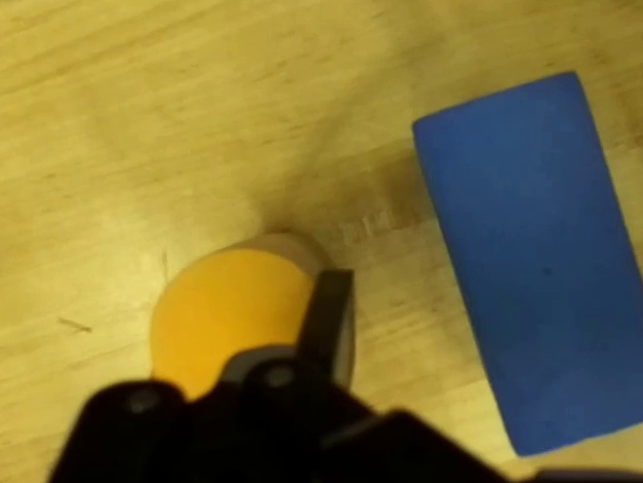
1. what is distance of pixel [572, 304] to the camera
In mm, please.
Roughly 146mm.
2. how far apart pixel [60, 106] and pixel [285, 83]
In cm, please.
Somewhere around 7.1cm.
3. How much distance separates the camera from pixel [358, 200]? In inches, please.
About 9.0in from the camera.
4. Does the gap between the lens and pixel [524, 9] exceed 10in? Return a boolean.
False
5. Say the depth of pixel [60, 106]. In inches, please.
About 9.5in.
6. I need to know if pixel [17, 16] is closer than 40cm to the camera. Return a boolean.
True
